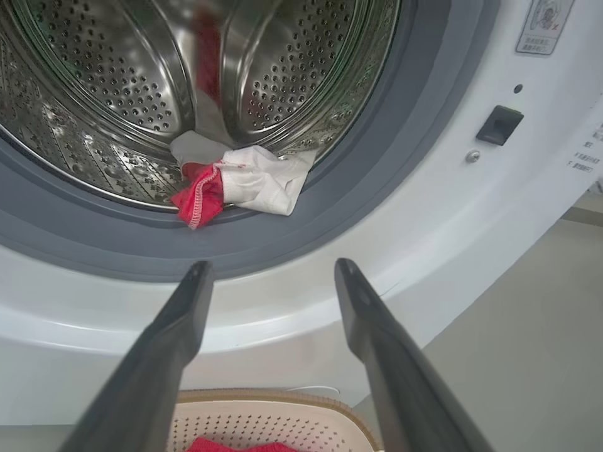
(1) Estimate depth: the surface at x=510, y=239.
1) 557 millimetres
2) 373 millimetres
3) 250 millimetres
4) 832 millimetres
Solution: 3)
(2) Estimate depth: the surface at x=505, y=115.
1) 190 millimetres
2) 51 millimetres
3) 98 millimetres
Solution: 1)
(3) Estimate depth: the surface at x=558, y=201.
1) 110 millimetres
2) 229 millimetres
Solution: 2)
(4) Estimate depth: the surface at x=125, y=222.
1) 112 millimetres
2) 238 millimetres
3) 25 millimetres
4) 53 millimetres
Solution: 2)
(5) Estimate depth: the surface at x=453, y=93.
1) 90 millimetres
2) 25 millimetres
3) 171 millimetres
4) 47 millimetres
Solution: 3)
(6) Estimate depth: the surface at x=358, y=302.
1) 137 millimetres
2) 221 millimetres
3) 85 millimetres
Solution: 3)
